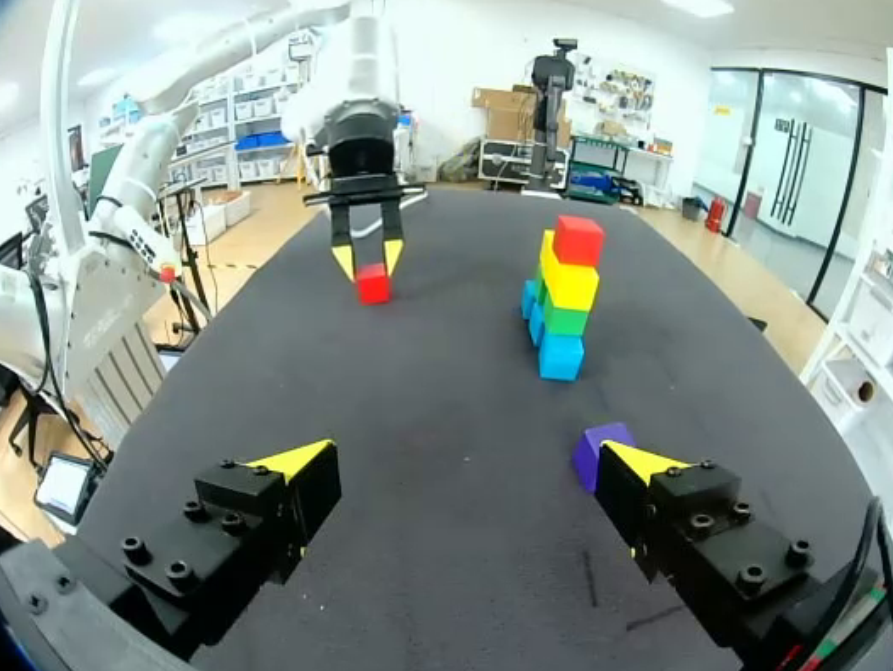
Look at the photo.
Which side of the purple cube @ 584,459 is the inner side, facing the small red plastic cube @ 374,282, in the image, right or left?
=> Left
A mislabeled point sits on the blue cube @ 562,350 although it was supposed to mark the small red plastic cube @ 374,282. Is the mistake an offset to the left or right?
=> Right
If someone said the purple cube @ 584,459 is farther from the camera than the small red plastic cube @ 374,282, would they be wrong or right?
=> Wrong
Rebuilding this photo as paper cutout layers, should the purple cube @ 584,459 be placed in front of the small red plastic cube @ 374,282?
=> Yes
